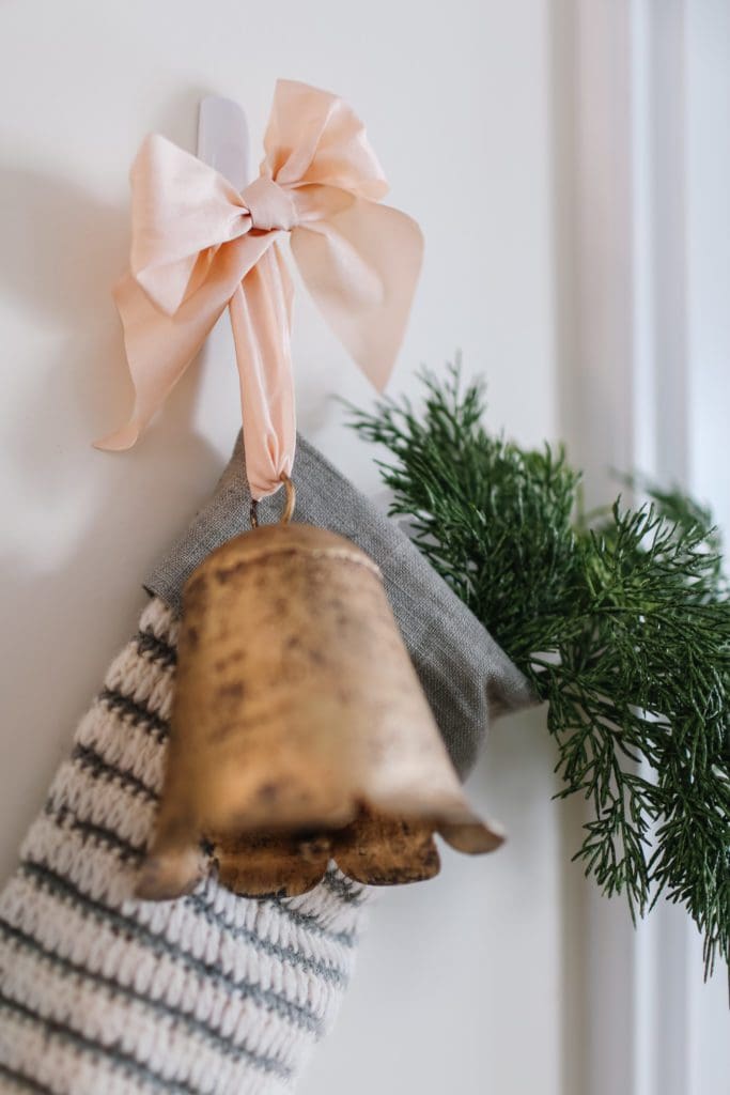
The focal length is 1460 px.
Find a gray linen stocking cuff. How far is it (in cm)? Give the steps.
Location: (408, 589)
Edge pixels: (221, 481), (523, 704)
Size in the image = sqrt((523 - 221)^2 + (704 - 481)^2) = 375 px
Real size: about 17.5 cm
Distance from the camera = focal length * real size / size in the image = 1460 * 17.5 / 375 = 68.1 cm
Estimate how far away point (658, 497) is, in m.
0.831
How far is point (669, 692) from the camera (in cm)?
69.8
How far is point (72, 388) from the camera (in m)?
0.653
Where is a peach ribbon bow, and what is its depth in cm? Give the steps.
Location: (251, 267)
Edge pixels: (126, 448), (353, 112)
Size in the image = sqrt((353 - 126)^2 + (448 - 112)^2) = 405 px
Real size: about 18.2 cm
Distance from the camera = focal length * real size / size in the image = 1460 * 18.2 / 405 = 65.6 cm
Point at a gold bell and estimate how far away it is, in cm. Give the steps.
Location: (301, 728)
Edge pixels: (288, 482), (321, 876)
Size in the image = sqrt((321 - 288)^2 + (876 - 482)^2) = 395 px
Real size: about 14.9 cm
Distance from the camera = focal length * real size / size in the image = 1460 * 14.9 / 395 = 55.1 cm
